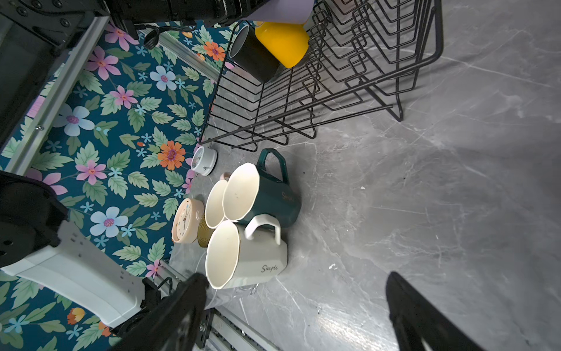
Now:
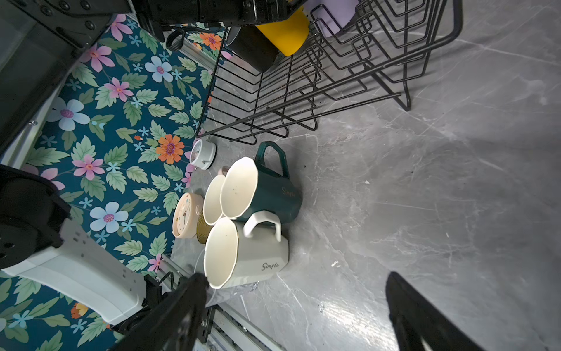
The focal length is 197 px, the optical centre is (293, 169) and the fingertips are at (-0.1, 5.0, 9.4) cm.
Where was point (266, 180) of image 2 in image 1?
[267, 184]
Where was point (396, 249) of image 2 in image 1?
[390, 251]
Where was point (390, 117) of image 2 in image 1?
[384, 127]
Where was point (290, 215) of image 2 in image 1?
[290, 219]
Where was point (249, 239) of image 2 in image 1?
[250, 241]
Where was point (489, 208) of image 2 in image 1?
[474, 211]
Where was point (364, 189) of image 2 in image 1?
[360, 194]
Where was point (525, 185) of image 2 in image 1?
[506, 190]
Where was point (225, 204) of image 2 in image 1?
[227, 207]
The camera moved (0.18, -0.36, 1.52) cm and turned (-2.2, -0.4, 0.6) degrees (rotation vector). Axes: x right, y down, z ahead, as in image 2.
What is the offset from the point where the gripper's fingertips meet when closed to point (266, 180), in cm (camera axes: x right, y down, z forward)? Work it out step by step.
Match in image 1: (267, 184)
Lens distortion: small
With the camera's turn undone = (267, 184) rotated by (2.2, 0.4, -0.6) degrees = (269, 177)
Shift in x = 269 - 266 = 3 px, too small to triangulate
Estimated depth: about 26.7 cm
Right of the camera = (x - centre x) * depth / focal length = (266 - 293) * 26.7 / 197 = -3.7 cm
Down from the camera = (y - centre y) * depth / focal length = (180 - 169) * 26.7 / 197 = 1.5 cm
From the fingertips = (right, down, depth) - fingertips = (-3.7, 1.5, 26.7) - (-0.1, 5.0, 9.4) = (-3.6, -3.5, 17.3) cm
Would closing now pinch that exact spot? no
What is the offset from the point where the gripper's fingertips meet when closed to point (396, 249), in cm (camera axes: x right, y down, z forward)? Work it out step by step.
Match in image 1: (390, 251)
Lens distortion: small
With the camera's turn undone = (390, 251) rotated by (2.2, 0.4, -0.6) degrees = (391, 242)
Shift in y = 242 - 249 = -7 px, too small to triangulate
Estimated depth: about 22.5 cm
Right of the camera: about 11.8 cm
Down from the camera: about 8.6 cm
From the fingertips = (right, down, depth) - fingertips = (11.8, 8.6, 22.5) - (-0.1, 5.0, 9.4) = (11.9, 3.6, 13.1) cm
Would closing now pinch that exact spot? no
